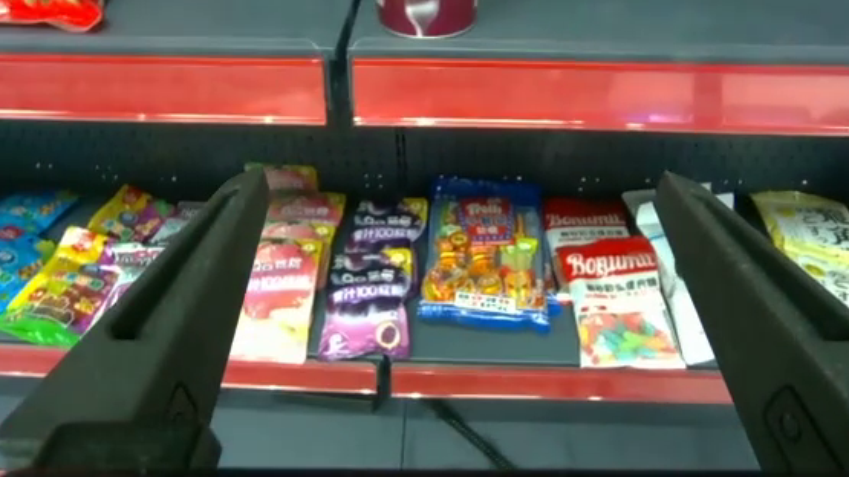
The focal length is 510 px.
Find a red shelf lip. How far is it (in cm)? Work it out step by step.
Pixel: (675, 97)
Opposite edges: (634, 130), (635, 62)
Size in the image = √((635 - 634)² + (130 - 62)²) = 68 px
Actual size ≈ 3.9 cm
Distance = focal length · actual size / size in the image = 510 · 3.9 / 68 = 29.2 cm
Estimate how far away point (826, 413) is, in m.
0.072
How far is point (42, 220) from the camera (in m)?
0.754
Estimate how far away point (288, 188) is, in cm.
76.3
